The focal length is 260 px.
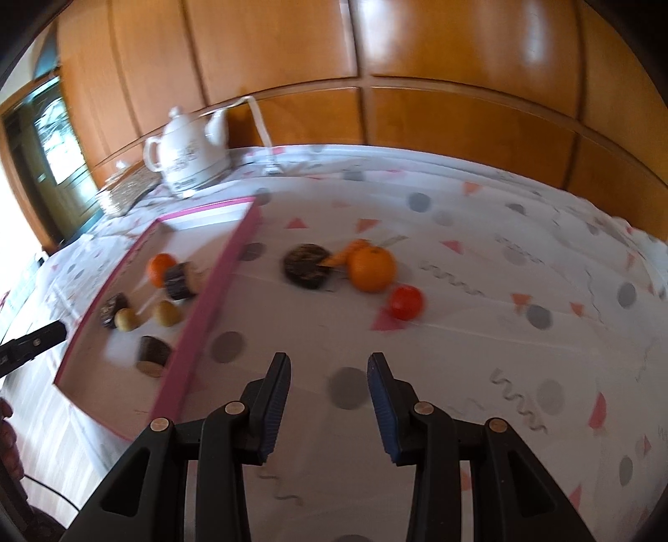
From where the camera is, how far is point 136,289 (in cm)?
26.1

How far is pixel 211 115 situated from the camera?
450 mm

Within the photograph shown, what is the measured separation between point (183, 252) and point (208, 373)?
189mm

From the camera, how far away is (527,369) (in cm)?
15.2

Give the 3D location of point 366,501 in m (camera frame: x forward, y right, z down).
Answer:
(0.111, 0.023, 0.123)

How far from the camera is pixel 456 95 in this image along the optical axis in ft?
0.915

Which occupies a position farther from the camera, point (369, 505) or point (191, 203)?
point (191, 203)

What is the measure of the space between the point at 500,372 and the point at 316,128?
48.7cm

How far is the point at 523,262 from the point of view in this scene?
0.743 ft

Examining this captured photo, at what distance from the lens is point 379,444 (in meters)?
0.137

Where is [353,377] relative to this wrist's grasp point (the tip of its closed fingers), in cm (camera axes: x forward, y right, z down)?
(4.3, 1.7, 2.4)

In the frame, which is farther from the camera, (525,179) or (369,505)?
(525,179)

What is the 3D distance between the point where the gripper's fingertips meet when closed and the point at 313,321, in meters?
0.081

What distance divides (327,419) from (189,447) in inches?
4.21

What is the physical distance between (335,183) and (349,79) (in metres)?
0.221

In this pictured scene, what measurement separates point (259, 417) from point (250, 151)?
0.566m

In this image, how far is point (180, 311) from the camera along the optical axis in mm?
214

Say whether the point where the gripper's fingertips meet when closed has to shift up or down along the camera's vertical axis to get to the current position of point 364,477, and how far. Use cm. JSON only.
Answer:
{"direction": "down", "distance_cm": 7.4}

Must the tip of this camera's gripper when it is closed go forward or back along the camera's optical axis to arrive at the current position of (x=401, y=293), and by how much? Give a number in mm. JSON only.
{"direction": "forward", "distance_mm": 65}

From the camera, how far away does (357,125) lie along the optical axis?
39.1 centimetres

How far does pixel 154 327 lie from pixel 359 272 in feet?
0.683

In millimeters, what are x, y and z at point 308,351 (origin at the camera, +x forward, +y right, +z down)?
(189, -15, 45)

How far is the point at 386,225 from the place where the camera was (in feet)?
0.941

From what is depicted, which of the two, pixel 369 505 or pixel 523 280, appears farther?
pixel 523 280

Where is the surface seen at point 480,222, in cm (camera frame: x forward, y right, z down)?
(27.3, 19.2, -8.7)

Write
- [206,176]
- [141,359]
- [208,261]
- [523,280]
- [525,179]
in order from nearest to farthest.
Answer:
[141,359] → [523,280] → [208,261] → [525,179] → [206,176]

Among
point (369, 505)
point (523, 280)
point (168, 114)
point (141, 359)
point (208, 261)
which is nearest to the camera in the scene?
point (369, 505)
